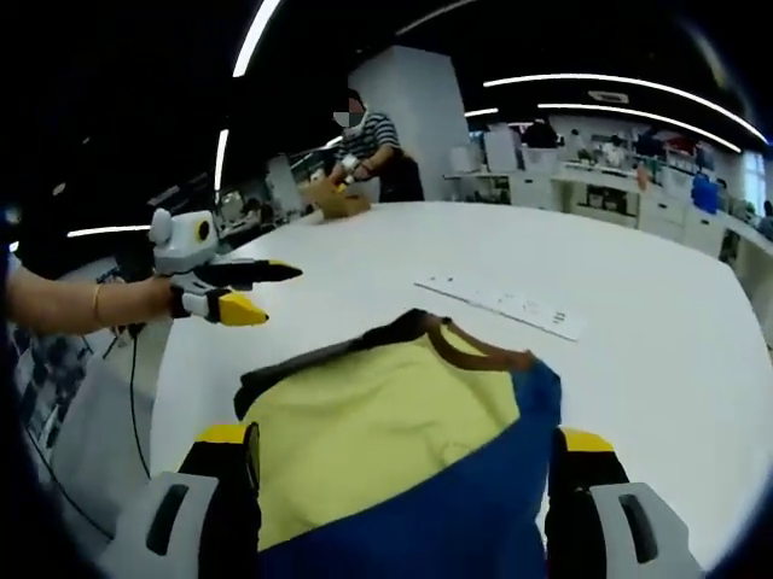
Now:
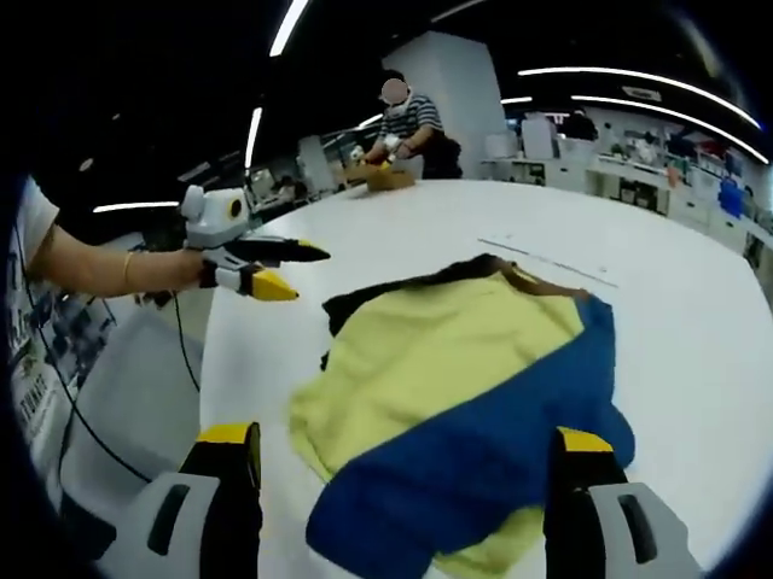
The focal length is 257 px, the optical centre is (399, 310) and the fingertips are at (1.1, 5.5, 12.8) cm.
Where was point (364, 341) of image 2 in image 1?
[276, 425]
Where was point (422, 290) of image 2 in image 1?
[334, 365]
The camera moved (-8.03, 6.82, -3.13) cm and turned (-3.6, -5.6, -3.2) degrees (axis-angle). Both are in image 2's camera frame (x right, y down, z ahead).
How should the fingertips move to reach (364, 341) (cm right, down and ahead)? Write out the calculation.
In image 1: (276, 425)
Lens distortion: too large to triangulate
Estimated depth ≈ 25.4 cm
Right of the camera = (x - centre x) × depth / focal length = (364 - 399) × 25.4 / 257 = -3.5 cm
Down from the camera = (y - centre y) × depth / focal length = (341 - 310) × 25.4 / 257 = 3.1 cm
Offset = (right, down, depth) - fingertips = (-3.5, 3.1, 25.4) - (1.1, 5.5, 12.8) = (-4.6, -2.4, 12.6) cm
Would closing now pinch that exact spot? no
